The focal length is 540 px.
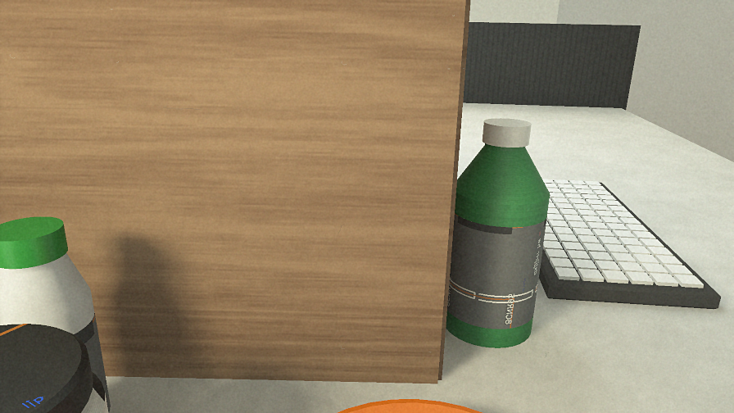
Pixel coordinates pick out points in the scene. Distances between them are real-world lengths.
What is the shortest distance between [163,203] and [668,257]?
41.8 centimetres

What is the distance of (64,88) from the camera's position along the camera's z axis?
0.909 ft

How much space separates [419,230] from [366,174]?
4.3cm

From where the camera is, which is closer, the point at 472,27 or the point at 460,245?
the point at 460,245

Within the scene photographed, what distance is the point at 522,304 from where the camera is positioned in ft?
1.196

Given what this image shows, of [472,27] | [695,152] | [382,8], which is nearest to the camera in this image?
[382,8]

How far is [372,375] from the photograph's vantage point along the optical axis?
33.3 centimetres

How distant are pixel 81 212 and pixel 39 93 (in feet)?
0.215

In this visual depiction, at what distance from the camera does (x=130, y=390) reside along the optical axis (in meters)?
0.324

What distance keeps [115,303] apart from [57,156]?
90mm

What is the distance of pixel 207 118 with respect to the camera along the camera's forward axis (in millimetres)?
281

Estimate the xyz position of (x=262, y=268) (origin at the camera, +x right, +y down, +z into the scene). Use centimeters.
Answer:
(-5.9, 3.5, 31.0)

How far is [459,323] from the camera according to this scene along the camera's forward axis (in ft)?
1.240

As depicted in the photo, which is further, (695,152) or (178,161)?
(695,152)

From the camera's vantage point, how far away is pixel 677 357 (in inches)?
14.37

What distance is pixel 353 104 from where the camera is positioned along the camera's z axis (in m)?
0.278

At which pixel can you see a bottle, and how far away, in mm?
[497,240], 346 mm

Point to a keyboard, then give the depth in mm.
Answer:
(611,253), 483 mm

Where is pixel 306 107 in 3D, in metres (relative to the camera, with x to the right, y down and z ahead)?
(-0.031, -0.051, 0.279)
